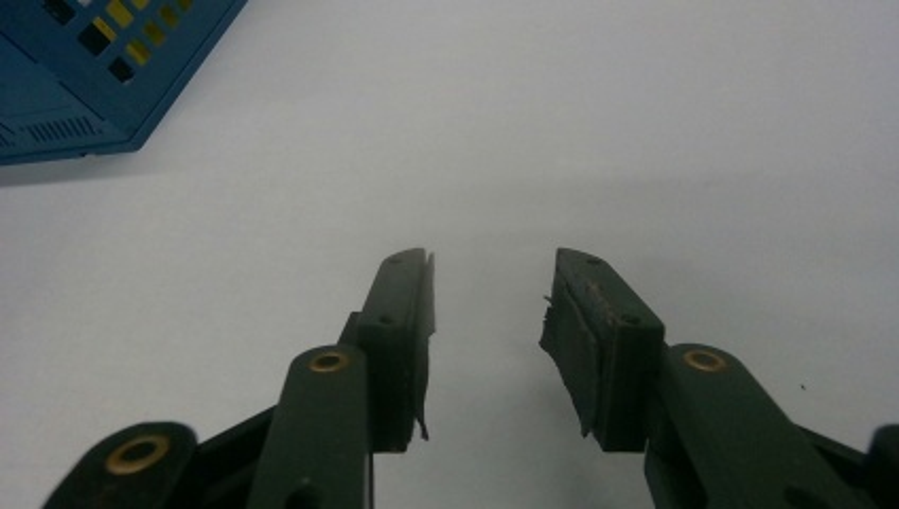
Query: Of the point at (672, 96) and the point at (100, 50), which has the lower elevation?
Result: point at (672, 96)
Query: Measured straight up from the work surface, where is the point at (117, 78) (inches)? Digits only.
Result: 1.1
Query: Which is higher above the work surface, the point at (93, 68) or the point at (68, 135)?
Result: point at (93, 68)
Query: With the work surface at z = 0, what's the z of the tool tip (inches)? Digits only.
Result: 1.1
